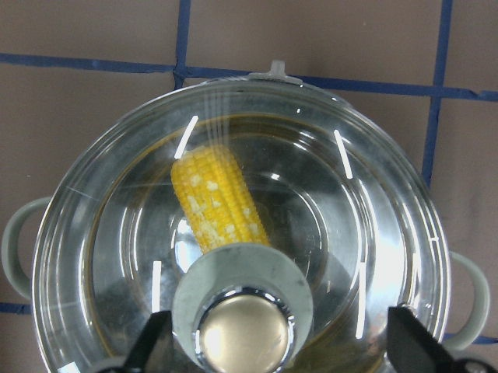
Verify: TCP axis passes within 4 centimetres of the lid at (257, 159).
Nope.
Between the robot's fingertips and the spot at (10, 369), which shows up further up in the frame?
The robot's fingertips.
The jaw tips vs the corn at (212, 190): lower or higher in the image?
Lower.
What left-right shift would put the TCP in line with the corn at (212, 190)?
Left: 3.8 centimetres.
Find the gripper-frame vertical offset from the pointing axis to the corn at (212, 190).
Up: 4.5 centimetres.
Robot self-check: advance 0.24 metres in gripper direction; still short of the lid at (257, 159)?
Nope.
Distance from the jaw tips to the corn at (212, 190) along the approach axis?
9.0 centimetres.
